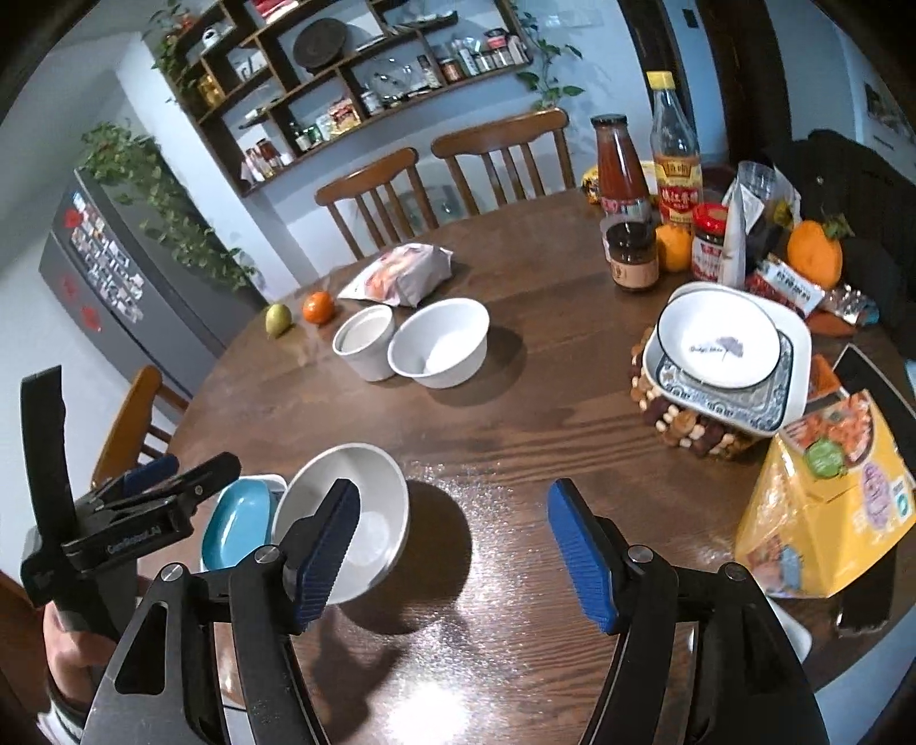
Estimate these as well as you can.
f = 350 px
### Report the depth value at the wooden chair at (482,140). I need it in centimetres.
90.6

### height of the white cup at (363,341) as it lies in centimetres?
6.4

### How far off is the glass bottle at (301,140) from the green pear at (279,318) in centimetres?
96.3

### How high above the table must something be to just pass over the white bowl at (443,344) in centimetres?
5.0

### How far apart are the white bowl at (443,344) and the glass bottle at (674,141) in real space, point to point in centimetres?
38.8

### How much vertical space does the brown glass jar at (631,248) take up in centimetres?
7.4

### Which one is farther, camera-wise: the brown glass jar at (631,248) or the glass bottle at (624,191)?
glass bottle

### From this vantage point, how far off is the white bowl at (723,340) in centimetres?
24.3

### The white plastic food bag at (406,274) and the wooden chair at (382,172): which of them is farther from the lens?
wooden chair

